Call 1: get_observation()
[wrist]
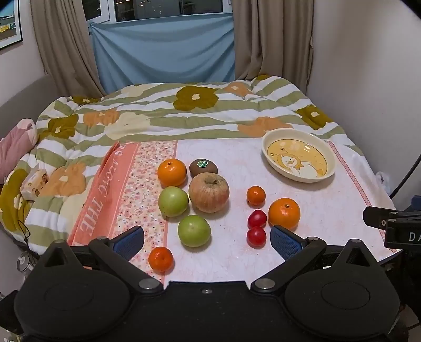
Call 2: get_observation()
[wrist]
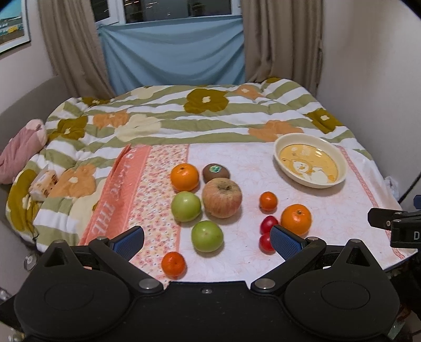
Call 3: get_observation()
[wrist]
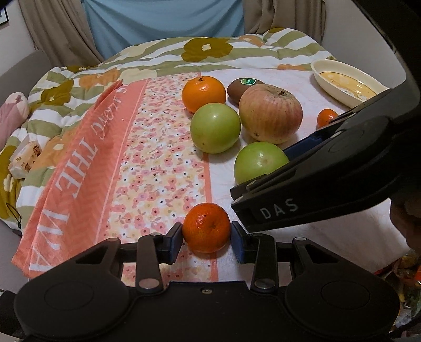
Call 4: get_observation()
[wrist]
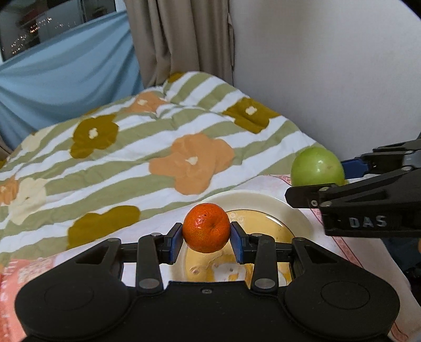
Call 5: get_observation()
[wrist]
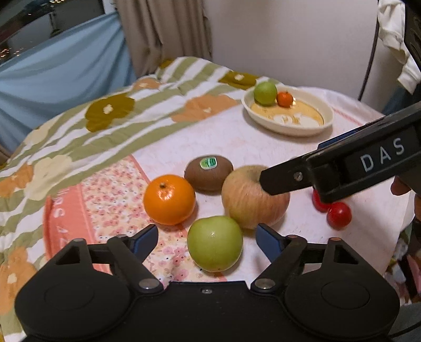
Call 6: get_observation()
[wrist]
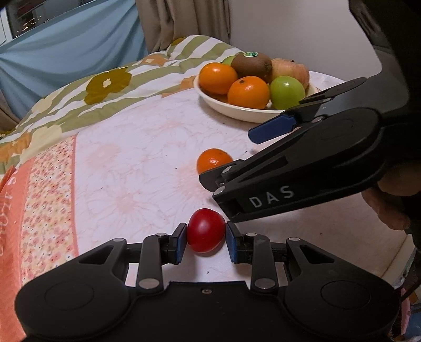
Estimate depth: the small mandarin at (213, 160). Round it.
About 18 centimeters from the camera.

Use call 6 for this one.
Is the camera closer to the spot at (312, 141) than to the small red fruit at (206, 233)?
Yes.

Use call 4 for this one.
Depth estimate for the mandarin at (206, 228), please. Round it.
Its depth is about 13 centimeters.

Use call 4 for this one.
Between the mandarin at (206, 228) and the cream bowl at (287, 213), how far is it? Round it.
That's roughly 18 centimeters.

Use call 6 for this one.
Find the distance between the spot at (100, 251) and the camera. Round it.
Estimated at 8 centimeters.

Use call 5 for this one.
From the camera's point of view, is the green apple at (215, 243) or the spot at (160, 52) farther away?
The spot at (160, 52), it's more distant.

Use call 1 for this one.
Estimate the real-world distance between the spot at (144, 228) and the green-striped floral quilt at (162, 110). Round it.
That's roughly 84 centimeters.

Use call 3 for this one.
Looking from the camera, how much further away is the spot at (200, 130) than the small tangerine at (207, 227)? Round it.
It's 6 centimeters farther away.

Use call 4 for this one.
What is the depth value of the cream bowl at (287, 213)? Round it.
I'd estimate 27 centimeters.

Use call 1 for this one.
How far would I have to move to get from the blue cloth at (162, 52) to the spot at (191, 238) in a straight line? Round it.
approx 155 centimeters

